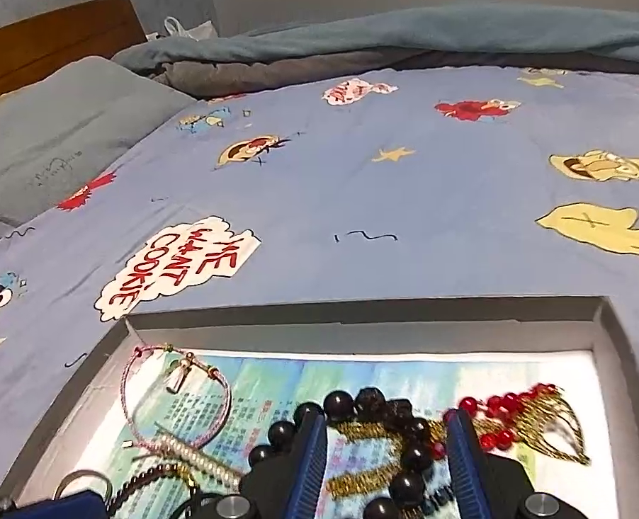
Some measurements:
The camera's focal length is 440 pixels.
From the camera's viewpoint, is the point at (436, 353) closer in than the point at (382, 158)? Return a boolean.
True
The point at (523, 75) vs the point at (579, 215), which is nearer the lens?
The point at (579, 215).
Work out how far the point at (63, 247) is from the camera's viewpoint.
~20.0 inches.
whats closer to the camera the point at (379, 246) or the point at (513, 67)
The point at (379, 246).
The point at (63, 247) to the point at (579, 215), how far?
~22.9 inches.
